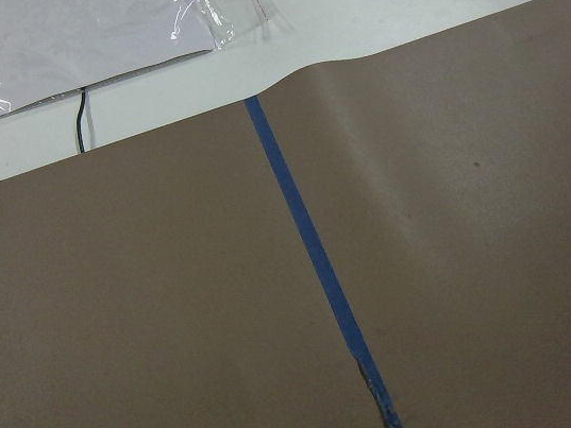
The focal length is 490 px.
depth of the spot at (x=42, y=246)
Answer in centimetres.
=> 33.0 centimetres.
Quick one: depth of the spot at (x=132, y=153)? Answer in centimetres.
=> 35.5 centimetres.
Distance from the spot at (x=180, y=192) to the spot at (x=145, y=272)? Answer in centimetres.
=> 5.8 centimetres.
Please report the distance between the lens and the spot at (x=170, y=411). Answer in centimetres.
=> 27.5 centimetres.
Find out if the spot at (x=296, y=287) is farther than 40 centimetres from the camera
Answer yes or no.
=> No.
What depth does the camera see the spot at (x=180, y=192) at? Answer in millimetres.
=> 337 millimetres.
